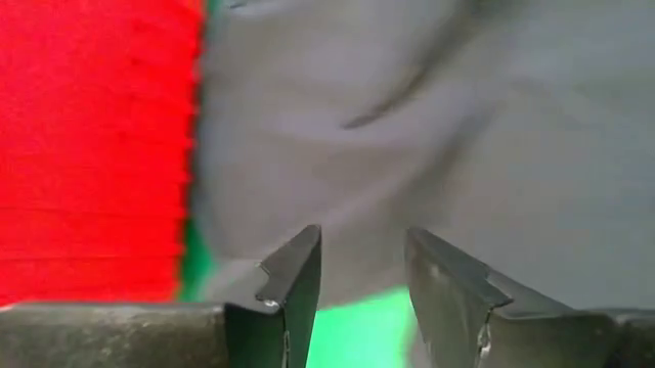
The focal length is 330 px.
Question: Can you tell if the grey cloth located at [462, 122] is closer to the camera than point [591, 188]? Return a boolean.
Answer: false

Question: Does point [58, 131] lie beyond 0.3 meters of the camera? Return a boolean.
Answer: false

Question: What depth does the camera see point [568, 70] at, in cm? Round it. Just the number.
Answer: 15

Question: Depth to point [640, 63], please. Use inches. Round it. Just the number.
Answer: 5

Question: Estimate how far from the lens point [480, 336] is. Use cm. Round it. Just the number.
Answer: 6

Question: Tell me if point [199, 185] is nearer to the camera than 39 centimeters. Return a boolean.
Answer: true

